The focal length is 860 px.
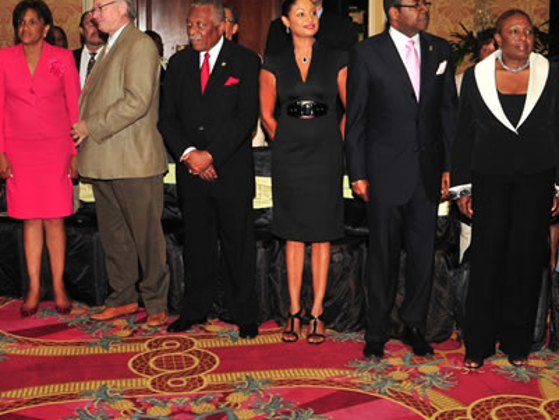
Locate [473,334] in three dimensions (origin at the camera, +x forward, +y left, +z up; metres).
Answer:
(3.83, -0.86, -0.55)

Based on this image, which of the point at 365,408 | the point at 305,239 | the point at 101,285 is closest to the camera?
the point at 365,408

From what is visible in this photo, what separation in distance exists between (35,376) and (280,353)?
1.09 m

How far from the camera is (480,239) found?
12.4ft

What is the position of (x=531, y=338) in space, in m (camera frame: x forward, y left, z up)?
(3.91, -1.14, -0.58)

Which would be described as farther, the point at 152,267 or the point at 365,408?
the point at 152,267

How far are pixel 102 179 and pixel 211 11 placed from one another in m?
1.00

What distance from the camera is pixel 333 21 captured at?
4.59 meters

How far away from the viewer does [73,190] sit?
459 centimetres

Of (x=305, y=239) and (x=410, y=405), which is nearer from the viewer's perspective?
(x=410, y=405)

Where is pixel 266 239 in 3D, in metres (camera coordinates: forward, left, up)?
(4.49, 0.06, -0.15)

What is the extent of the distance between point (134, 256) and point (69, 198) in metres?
0.45

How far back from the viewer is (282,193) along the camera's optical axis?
407 centimetres

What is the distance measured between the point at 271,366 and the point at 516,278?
3.80ft

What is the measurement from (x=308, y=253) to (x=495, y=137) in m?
1.16

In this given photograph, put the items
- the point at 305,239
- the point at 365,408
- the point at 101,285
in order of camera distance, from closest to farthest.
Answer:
the point at 365,408 → the point at 305,239 → the point at 101,285

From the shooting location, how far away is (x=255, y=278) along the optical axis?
4416 mm

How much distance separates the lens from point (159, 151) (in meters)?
4.40

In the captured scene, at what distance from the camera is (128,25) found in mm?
4377

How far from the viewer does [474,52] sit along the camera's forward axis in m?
8.78

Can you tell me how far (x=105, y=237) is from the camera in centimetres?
457

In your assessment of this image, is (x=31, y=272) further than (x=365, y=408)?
Yes

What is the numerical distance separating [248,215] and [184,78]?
74 centimetres
